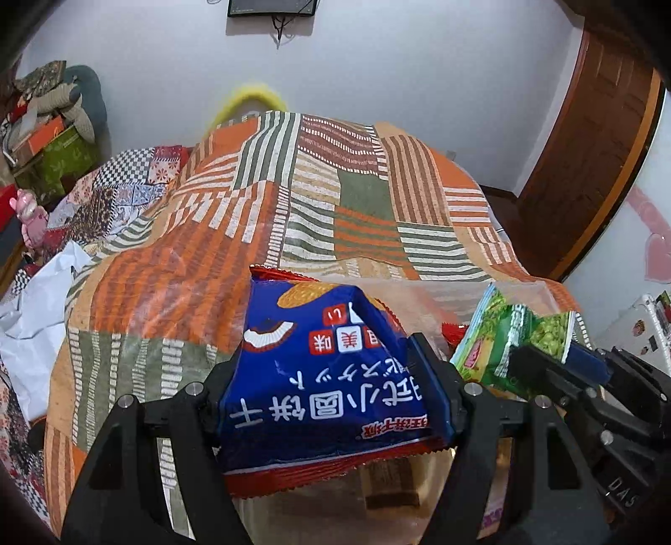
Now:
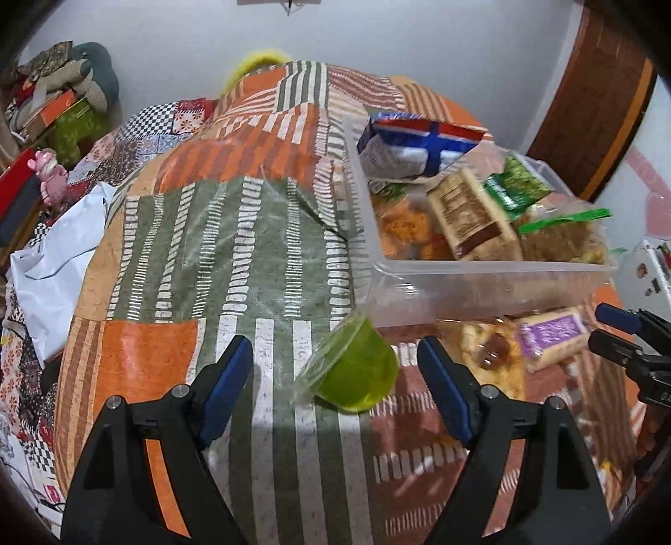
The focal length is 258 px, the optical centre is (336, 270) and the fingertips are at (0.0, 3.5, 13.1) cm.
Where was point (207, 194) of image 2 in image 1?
[131, 354]
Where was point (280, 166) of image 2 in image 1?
[200, 325]
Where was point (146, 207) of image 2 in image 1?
[85, 342]
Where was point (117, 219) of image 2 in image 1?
[64, 347]
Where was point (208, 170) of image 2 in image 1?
[131, 318]
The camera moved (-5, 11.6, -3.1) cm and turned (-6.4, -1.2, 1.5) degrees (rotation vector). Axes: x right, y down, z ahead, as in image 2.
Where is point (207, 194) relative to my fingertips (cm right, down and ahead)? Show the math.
In image 1: (131, 354)
Lens distortion: too large to triangulate
Depth by eye ≈ 18.7 cm
Right of the camera ≈ -10.6 cm
Down from the camera ≈ -6.3 cm
Offset = (right, down, depth) - fingertips = (-10.6, -6.3, 18.7) - (0.0, 3.5, 13.1) = (-10.6, -9.8, 5.6) cm
Is that point where the fingertips would close? no
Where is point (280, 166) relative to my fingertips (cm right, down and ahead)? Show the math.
In image 1: (200, 325)
Lens distortion: too large to triangulate
Depth by eye ≈ 21.5 cm
Right of the camera ≈ -5.0 cm
Down from the camera ≈ -9.4 cm
Offset = (right, down, depth) - fingertips = (-5.0, -9.4, 21.5) - (0.0, 3.5, 13.1) = (-5.0, -12.9, 8.4) cm
Is that point where the fingertips would close? no
